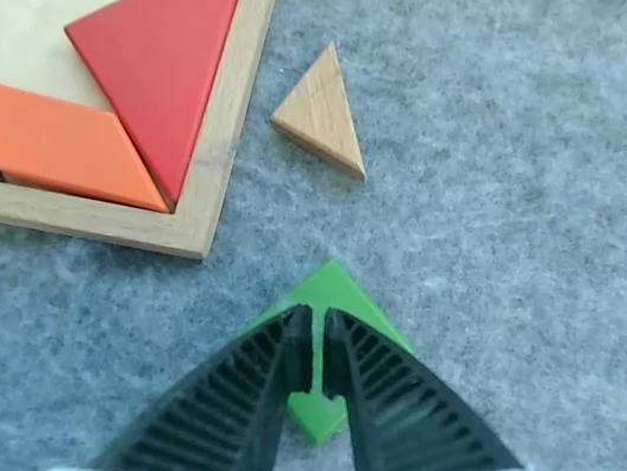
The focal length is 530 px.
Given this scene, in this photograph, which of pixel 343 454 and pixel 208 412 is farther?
pixel 343 454

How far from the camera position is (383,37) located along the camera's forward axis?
17.9cm

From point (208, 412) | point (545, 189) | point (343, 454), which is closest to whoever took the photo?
point (208, 412)

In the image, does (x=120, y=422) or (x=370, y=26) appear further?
(x=370, y=26)

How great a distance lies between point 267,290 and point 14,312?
68 mm

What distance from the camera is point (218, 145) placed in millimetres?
158

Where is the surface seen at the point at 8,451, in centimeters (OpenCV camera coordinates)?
(-7.7, 5.5, 14.3)

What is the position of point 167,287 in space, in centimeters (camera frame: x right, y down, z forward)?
(-4.1, 1.5, 15.5)

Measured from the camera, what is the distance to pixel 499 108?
0.172 m

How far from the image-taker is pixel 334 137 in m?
0.159

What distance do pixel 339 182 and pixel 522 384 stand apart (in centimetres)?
7.8

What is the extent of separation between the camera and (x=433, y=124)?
17.0 cm

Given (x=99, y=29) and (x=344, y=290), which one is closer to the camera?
(x=344, y=290)

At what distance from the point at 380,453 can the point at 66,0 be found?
0.172 meters

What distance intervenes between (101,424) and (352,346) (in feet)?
0.251

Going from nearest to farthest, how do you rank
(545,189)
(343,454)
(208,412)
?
(208,412) < (343,454) < (545,189)

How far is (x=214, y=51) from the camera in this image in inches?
6.52

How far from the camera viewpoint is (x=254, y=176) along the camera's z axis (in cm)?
16.5

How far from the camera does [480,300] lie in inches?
6.08

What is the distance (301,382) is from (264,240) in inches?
2.08

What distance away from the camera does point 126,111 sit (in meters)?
0.159

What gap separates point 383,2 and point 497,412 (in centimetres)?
13.7

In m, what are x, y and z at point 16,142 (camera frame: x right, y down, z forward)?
(-0.083, -0.026, 0.155)
